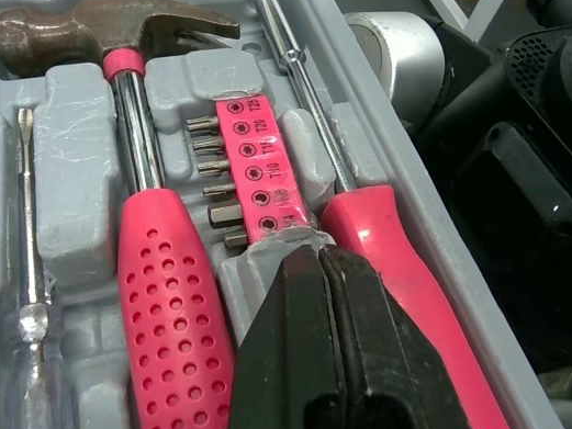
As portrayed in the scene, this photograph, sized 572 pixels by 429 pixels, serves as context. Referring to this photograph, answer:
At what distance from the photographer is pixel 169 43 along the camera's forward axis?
13.6cm

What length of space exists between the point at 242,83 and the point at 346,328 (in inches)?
3.25

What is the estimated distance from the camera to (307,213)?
11.1 centimetres

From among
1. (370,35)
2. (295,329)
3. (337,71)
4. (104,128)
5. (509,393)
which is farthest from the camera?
(370,35)

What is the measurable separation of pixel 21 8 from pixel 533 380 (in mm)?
165

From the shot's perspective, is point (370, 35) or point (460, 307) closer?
point (460, 307)

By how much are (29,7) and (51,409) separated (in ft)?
0.377

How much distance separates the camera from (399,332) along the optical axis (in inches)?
2.62

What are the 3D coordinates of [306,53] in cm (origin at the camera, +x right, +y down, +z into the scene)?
(0.7, -5.4, 14.6)

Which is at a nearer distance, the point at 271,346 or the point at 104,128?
the point at 271,346

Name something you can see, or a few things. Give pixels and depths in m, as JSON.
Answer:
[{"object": "packed pink-handled hammer", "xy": [164, 313], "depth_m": 0.091}]

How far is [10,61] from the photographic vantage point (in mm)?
123

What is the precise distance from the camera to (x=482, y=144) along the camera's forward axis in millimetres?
196

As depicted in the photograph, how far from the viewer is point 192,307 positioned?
92 mm

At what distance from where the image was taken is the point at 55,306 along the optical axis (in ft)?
0.318

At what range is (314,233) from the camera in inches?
4.07

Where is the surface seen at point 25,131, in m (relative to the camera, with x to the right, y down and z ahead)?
(-0.068, -0.022, 0.112)

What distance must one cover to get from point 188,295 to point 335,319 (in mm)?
37
